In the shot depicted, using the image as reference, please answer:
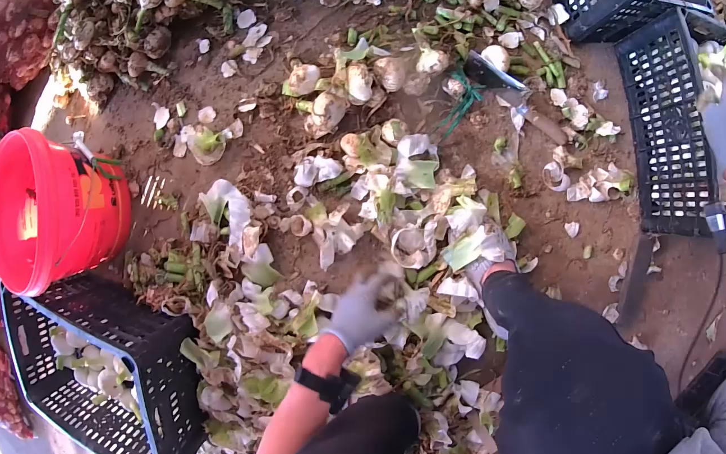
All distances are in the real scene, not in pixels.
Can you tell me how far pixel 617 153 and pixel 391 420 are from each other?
63.9cm

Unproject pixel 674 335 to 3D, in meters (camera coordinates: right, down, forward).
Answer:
(0.713, 0.276, 0.528)

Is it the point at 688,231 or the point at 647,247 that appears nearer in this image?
the point at 688,231

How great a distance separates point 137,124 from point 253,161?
0.271 metres

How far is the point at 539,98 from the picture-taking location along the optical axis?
53.6cm

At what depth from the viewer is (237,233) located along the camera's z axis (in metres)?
0.528

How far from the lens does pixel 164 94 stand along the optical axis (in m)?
0.528

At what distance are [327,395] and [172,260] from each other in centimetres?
34.4

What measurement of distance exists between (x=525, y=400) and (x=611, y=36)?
691mm

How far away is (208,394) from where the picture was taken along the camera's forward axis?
0.492 meters

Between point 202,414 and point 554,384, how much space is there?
2.019 ft

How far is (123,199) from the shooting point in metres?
0.522

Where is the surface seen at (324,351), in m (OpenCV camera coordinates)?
(-0.049, 0.149, 0.394)

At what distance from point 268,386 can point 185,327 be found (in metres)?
0.165

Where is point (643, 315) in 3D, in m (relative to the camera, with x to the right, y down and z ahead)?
(0.597, 0.205, 0.546)

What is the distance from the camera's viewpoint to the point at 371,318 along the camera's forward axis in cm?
43.6

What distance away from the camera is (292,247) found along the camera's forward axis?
0.559 meters

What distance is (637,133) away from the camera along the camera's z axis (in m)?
0.507

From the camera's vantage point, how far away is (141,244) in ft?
1.831

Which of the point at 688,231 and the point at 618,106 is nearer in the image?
the point at 688,231
